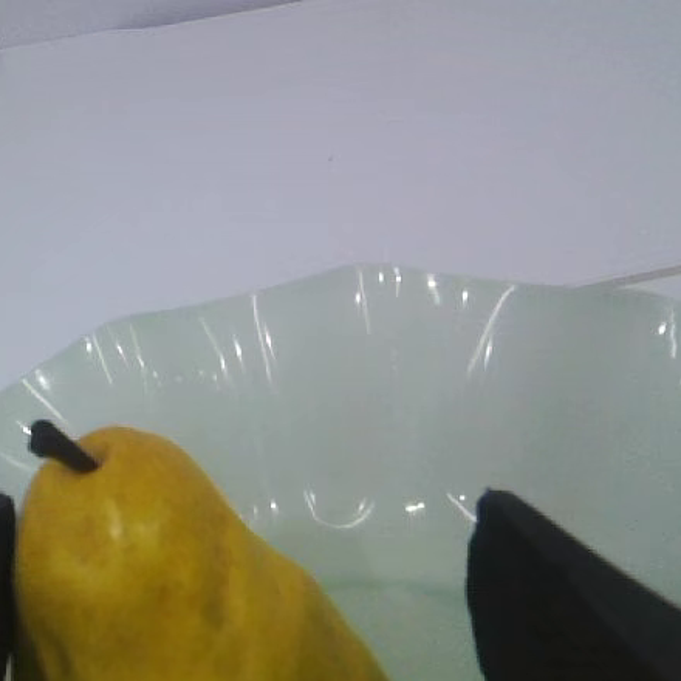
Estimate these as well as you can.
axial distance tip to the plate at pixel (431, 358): 9 centimeters.
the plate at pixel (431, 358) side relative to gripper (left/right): Right.
